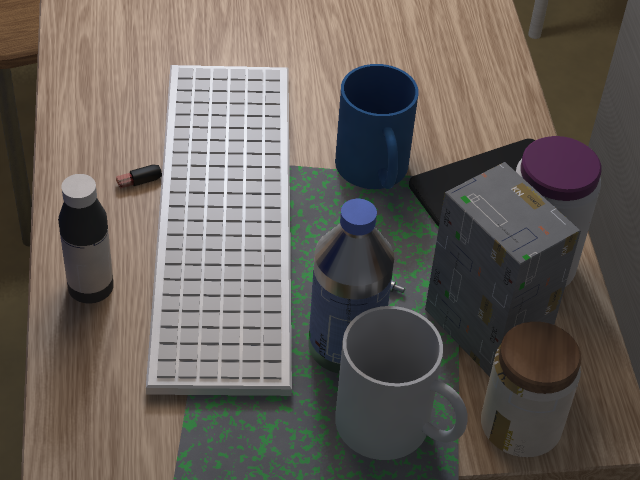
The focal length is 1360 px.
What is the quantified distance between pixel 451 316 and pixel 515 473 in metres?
0.160

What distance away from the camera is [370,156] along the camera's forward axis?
136.8 cm

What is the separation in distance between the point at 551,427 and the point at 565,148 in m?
0.261

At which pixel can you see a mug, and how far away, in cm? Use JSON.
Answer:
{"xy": [372, 136], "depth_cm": 134.7}

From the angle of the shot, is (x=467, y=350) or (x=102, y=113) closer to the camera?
(x=467, y=350)

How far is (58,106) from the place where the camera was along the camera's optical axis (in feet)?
4.809

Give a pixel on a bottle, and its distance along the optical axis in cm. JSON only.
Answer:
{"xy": [85, 241], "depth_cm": 122.2}

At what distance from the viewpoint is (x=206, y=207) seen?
53.35 inches

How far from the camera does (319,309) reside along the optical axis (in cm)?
119.6

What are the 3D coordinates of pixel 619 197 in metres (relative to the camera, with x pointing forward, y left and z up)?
(2.111, -0.465, 0.066)

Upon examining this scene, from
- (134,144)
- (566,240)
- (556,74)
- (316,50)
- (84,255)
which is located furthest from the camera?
(556,74)

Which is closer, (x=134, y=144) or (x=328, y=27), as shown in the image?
(x=134, y=144)

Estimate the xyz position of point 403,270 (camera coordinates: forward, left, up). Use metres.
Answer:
(1.331, -0.082, -0.030)

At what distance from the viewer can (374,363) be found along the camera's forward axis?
47.76 inches

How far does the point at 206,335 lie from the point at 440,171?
0.325 m

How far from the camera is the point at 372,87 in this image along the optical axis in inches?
55.00

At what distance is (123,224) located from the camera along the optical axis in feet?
4.450

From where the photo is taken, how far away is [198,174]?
1.381 m

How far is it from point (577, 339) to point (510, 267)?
0.600 ft
